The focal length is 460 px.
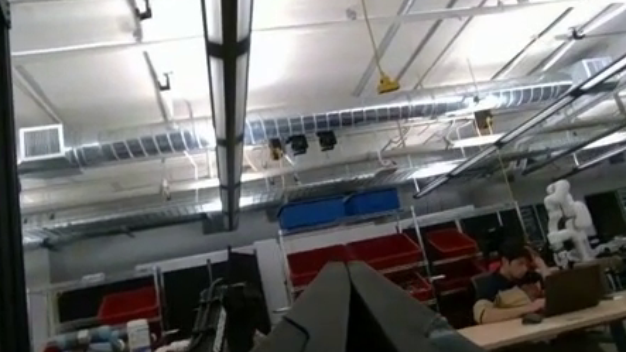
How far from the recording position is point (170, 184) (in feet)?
15.40

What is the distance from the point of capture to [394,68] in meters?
4.06

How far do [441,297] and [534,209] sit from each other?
2061mm

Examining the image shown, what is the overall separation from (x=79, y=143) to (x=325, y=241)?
2.14 meters

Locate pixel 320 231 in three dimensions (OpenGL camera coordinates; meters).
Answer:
(0.054, -0.462, -3.793)

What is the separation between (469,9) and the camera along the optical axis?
3.37 m

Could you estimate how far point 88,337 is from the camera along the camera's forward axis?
238.3 centimetres

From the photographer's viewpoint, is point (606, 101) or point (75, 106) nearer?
point (75, 106)

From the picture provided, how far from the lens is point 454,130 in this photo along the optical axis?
16.843 feet

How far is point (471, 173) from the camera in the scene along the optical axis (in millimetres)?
5271

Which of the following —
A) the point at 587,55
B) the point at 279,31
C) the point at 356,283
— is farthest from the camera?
the point at 587,55

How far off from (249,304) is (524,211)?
16.111 ft

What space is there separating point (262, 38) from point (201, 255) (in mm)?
2364

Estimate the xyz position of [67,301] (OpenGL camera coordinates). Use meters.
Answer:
(-2.357, -1.204, -4.214)

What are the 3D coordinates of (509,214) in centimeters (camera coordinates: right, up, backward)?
(214.5, -42.3, -504.7)

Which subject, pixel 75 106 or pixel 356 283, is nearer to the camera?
pixel 356 283

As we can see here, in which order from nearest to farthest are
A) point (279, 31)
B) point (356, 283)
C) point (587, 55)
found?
point (356, 283), point (279, 31), point (587, 55)

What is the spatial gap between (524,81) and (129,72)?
3530 mm

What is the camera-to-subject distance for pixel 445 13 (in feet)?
10.98

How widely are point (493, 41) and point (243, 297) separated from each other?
12.732ft

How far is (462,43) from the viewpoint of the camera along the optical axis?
3936 mm

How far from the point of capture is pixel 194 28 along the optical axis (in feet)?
10.02
